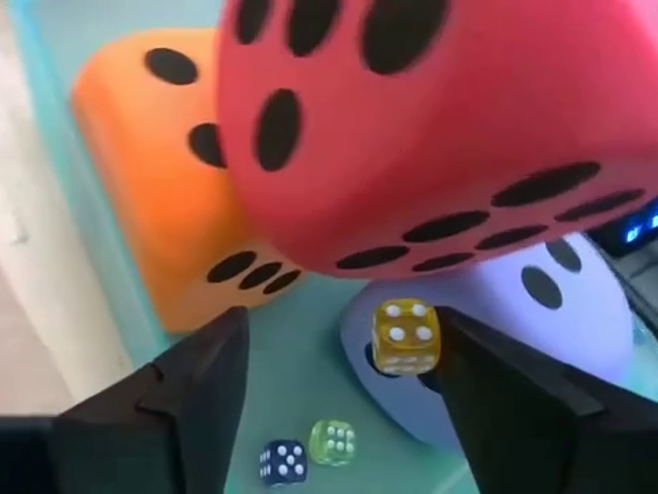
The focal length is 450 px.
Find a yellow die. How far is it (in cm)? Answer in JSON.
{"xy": [405, 317], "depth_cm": 9.9}
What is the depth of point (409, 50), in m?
0.066
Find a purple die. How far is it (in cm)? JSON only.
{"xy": [283, 457], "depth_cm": 15.8}
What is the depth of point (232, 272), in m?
0.135
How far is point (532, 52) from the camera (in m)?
0.062
